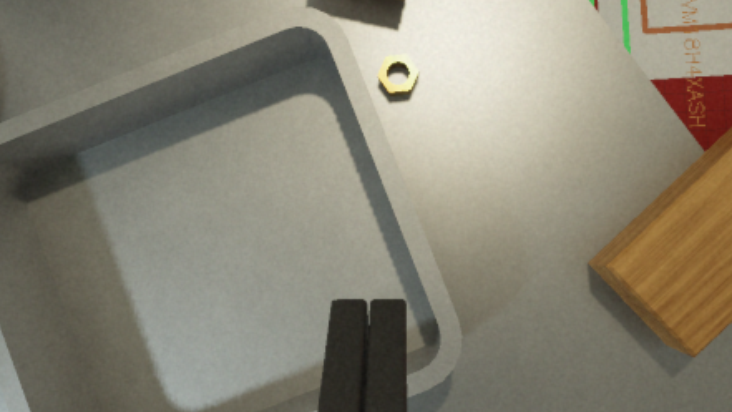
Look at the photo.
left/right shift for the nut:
right 6 mm
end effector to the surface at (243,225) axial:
100 mm
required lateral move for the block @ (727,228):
right
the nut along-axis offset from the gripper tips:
142 mm
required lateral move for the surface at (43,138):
left
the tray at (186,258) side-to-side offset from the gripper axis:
left 88 mm
